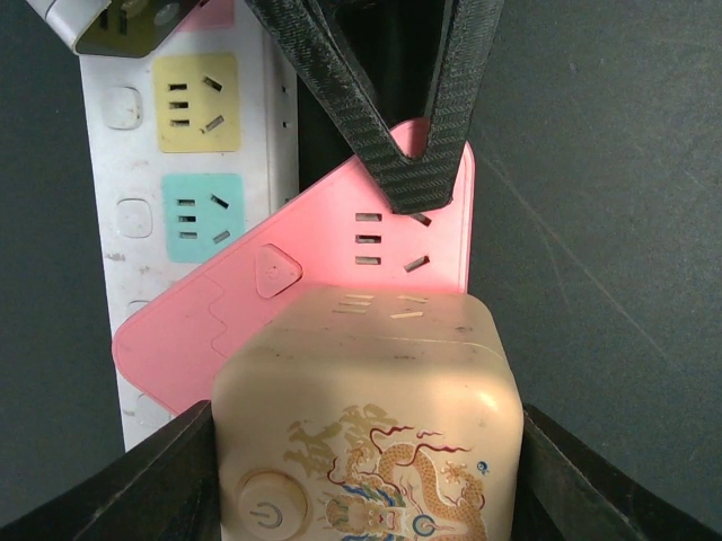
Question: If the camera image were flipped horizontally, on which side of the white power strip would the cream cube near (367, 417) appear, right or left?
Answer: left

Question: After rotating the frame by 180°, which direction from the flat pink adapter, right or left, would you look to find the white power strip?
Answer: right

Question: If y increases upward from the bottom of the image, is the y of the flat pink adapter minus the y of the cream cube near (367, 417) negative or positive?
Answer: positive

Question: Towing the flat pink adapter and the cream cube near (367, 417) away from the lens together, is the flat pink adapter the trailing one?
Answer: no

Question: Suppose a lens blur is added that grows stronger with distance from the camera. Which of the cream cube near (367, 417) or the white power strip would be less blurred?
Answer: the cream cube

